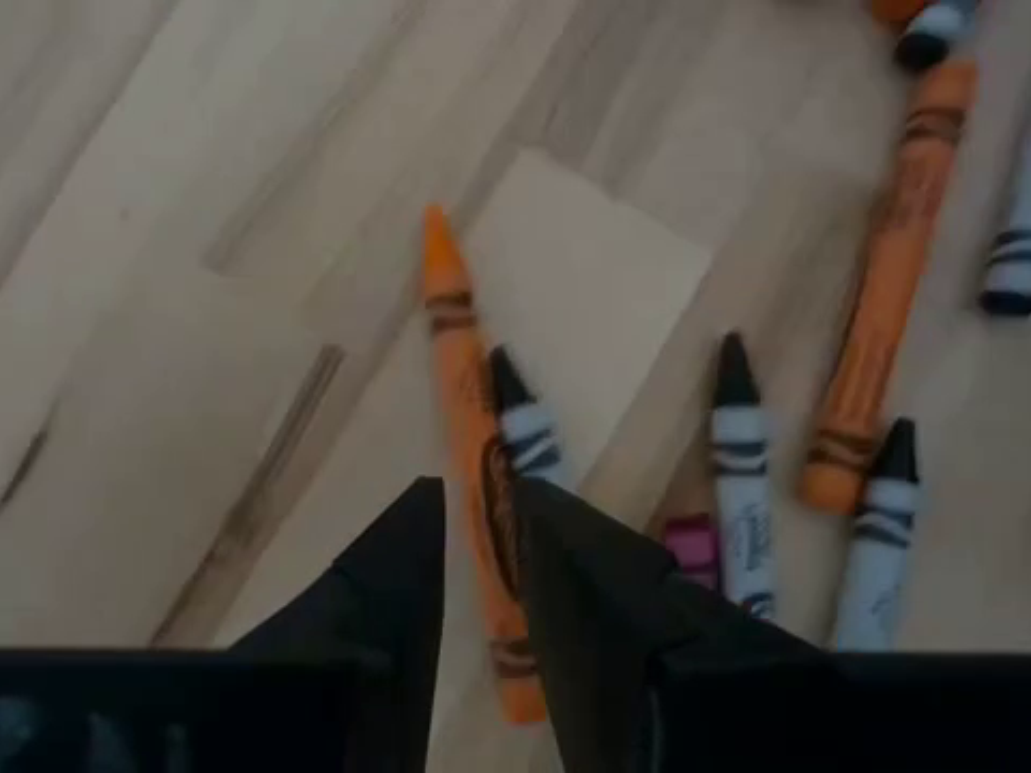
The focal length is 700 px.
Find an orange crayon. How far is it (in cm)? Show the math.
Location: (905, 215)
Edge pixels: (824, 510), (950, 61)
Apparent size = √((950 - 824)² + (510 - 61)²) = 466 px
Physical size ≈ 8.4 cm
Depth = focal length · physical size / apparent size = 700 · 8.4 / 466 = 12.6 cm
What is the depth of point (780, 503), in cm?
12.6
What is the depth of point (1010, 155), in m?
0.128
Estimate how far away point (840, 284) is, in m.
0.128
